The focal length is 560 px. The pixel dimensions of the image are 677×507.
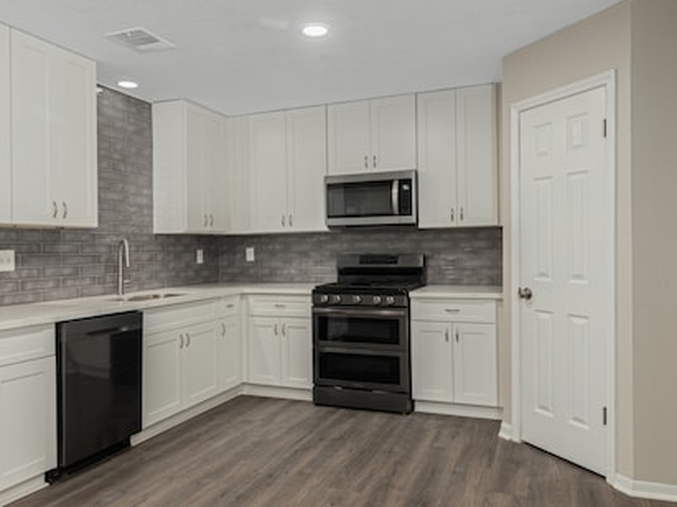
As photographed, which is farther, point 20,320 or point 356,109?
point 356,109

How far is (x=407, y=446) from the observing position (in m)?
3.45

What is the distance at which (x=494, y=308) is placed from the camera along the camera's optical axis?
3.96 m

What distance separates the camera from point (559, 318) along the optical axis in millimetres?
3264

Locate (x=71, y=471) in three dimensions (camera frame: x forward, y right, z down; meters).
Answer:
(2.99, -1.46, 1.19)

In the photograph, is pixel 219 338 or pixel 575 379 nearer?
pixel 575 379

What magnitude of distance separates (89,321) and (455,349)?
246 cm

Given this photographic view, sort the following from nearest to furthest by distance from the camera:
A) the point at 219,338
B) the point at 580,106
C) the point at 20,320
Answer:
1. the point at 20,320
2. the point at 580,106
3. the point at 219,338

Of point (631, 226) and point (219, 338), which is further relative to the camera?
point (219, 338)

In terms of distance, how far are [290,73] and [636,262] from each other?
8.01 feet

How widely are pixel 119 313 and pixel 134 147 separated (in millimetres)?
1625

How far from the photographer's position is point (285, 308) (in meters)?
4.56

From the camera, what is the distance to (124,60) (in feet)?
11.4

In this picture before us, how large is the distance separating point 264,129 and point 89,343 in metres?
2.64

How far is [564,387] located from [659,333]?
65 cm

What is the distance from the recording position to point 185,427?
12.6ft

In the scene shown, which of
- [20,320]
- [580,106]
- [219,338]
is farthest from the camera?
[219,338]

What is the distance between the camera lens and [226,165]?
5013mm

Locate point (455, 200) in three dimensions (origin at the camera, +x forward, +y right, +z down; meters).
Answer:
(4.40, 0.90, -0.41)

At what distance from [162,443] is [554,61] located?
10.8ft

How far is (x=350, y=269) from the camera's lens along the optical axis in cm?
490

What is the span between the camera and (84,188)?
11.2ft

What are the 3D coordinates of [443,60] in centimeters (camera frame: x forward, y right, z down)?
(367, 68, -125)
